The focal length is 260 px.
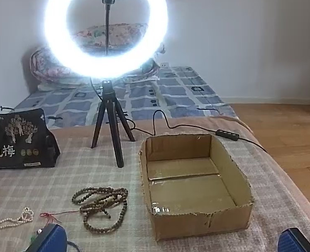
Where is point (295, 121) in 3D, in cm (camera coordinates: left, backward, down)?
(-102.3, -166.9, -5.3)

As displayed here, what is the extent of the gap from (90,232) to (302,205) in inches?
16.35

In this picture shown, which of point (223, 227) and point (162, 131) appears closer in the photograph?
point (223, 227)

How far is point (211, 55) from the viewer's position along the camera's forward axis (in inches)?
73.14

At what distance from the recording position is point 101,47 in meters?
1.282

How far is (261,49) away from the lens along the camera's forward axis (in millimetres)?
1840

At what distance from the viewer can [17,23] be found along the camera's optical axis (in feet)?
3.830

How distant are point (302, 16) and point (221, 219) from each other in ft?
6.711

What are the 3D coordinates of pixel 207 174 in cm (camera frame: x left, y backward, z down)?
(-11.3, -53.8, 10.4)

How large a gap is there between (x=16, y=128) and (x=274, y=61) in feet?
6.327

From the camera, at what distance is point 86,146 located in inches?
27.42

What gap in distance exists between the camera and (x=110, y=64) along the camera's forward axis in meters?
0.562

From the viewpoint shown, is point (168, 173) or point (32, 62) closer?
point (168, 173)

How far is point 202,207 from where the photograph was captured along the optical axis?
0.442 meters

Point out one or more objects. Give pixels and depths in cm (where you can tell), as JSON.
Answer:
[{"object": "brown bead necklace", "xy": [102, 203]}, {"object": "open cardboard box", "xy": [193, 185], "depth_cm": 50.6}]

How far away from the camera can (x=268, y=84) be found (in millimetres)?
1958

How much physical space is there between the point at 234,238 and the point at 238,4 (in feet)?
5.884

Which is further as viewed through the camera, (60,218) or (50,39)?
(50,39)
